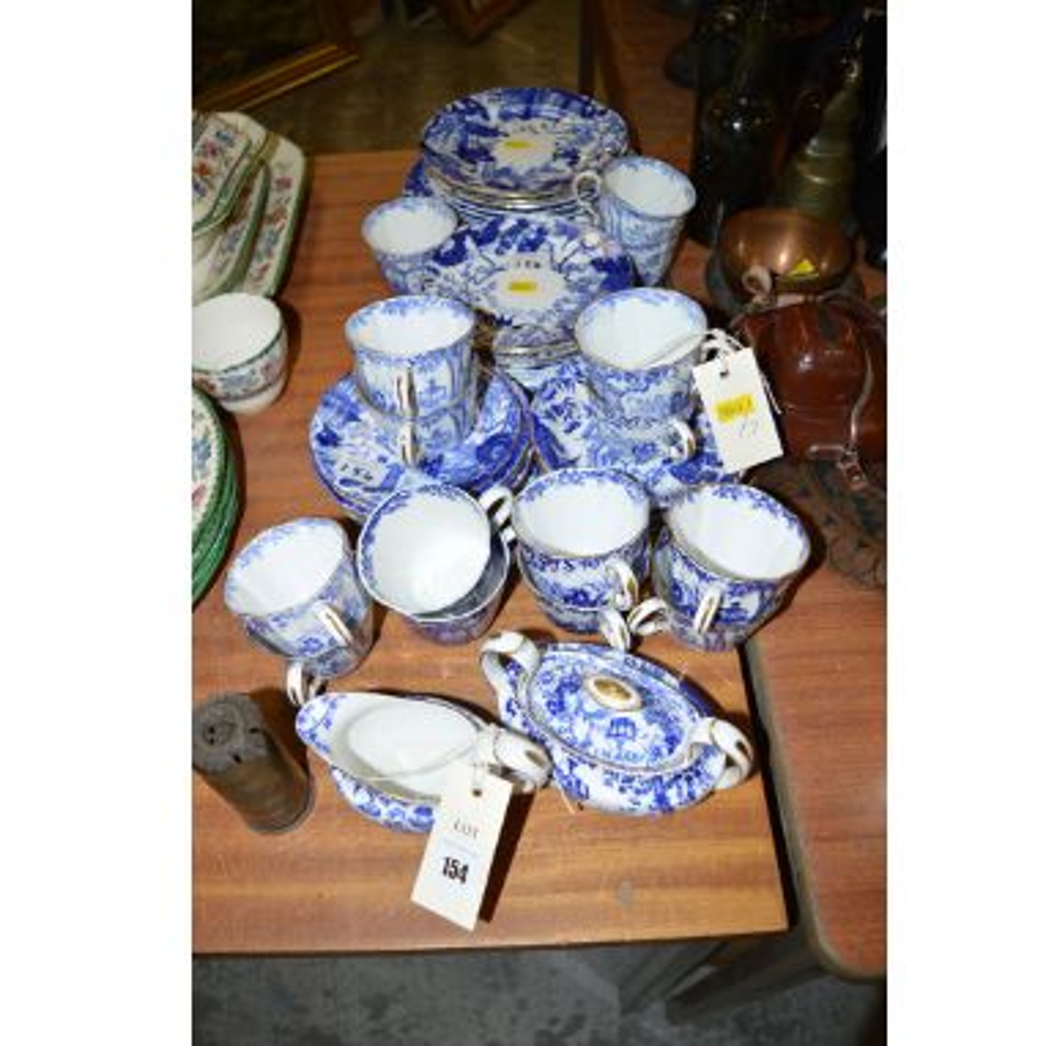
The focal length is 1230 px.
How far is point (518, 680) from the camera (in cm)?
71.0
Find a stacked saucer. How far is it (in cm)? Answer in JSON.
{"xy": [417, 409], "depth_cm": 78.5}
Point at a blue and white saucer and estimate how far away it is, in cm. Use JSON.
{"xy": [381, 464], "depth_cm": 82.0}
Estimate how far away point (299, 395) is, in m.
0.926
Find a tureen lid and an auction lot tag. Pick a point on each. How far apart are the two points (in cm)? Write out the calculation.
Tureen lid: pixel (611, 707), depth ≈ 69.8 cm
Auction lot tag: pixel (461, 844), depth ≈ 63.8 cm
Gap across the image ≈ 10.2 cm
Depth gap = 69.8 - 63.8 = 6.0 cm
Total distance = sqrt(gap across the image^2 + depth gap^2) = sqrt(10.2^2 + 6.0^2) = 11.8 cm
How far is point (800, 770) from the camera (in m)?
0.733
